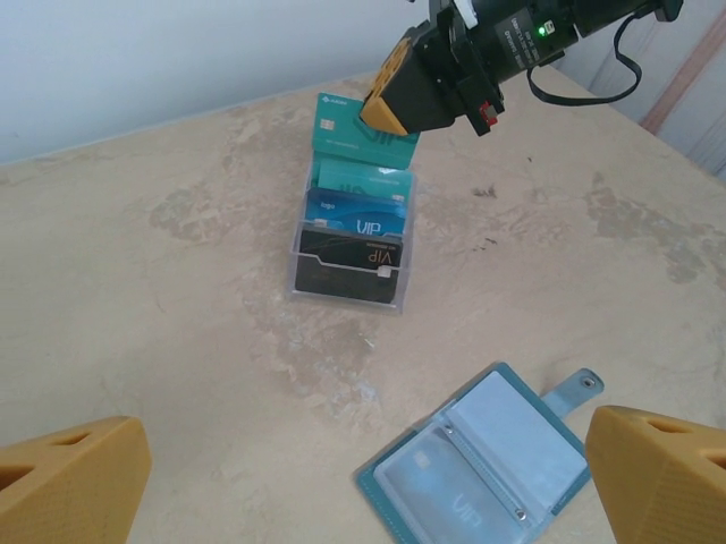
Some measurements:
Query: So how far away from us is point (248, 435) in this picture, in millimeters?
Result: The depth is 323 millimeters.
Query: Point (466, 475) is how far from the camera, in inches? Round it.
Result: It's roughly 12 inches from the lens.
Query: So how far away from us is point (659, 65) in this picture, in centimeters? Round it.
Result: It's about 66 centimeters away.
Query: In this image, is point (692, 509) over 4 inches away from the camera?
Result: nope
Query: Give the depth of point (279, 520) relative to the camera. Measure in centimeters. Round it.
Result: Looks like 29 centimeters.
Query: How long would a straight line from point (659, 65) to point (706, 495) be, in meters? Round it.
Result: approx 0.79 meters
